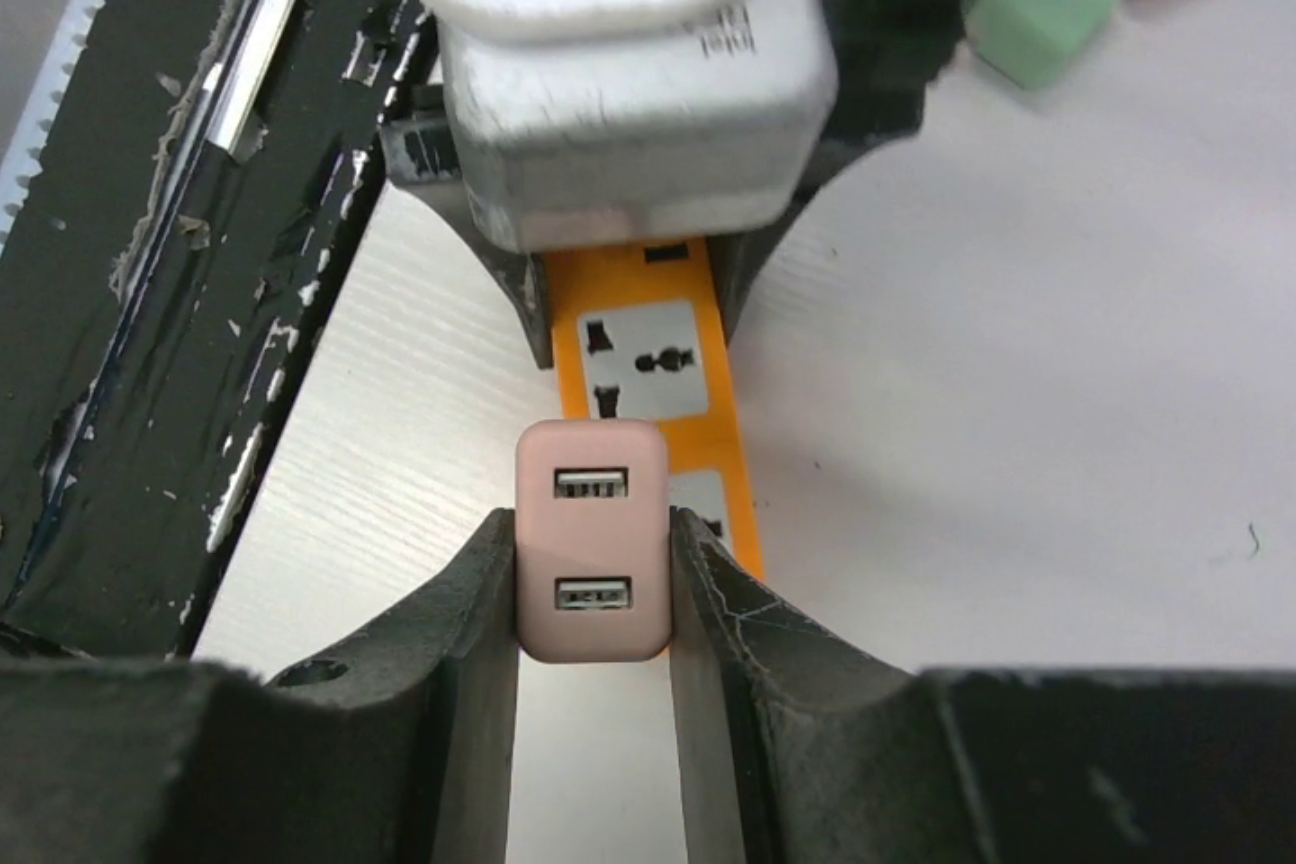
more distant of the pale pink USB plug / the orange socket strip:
the orange socket strip
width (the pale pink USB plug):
0.025 m
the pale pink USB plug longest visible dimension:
0.040 m
